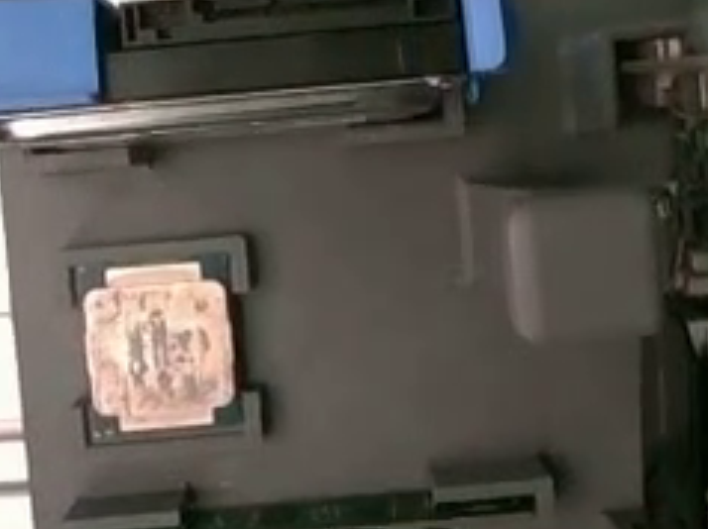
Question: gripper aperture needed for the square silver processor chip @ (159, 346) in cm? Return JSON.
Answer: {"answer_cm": 4.3}

